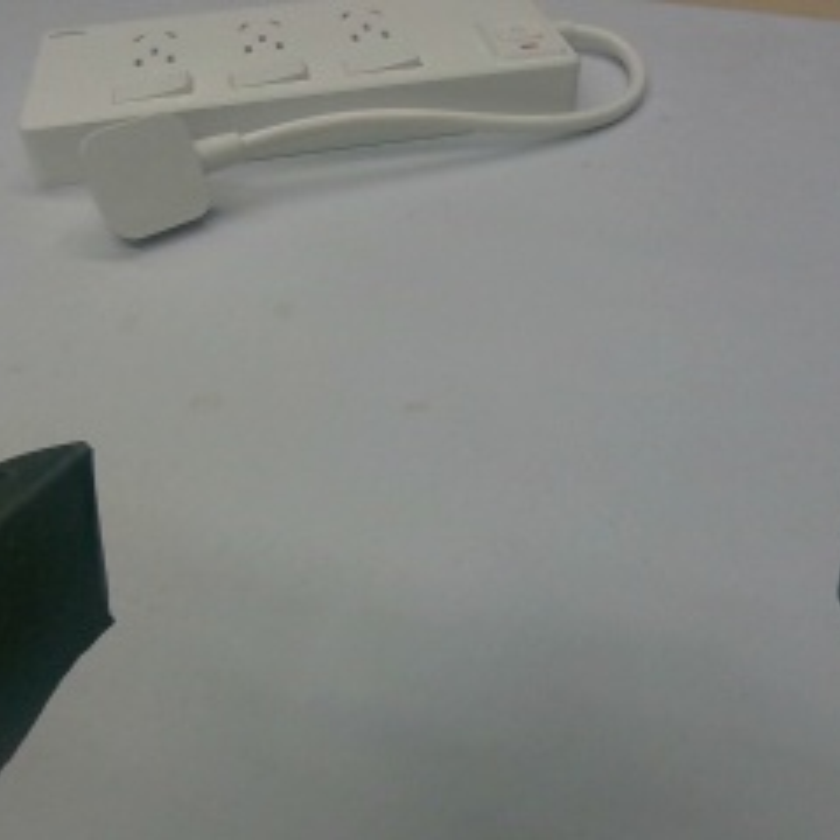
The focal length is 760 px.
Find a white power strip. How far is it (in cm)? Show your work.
Pixel: (253, 68)
Edge pixels: (23, 112), (559, 34)
Size in pixels = √((559 − 23)² + (112 − 34)²) = 542 px
True size ≈ 20.9 cm
Depth = focal length × true size ÷ size in pixels = 760 × 20.9 ÷ 542 = 29.3 cm
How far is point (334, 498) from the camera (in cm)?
19.0
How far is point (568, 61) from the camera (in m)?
0.294
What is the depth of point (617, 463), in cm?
19.5
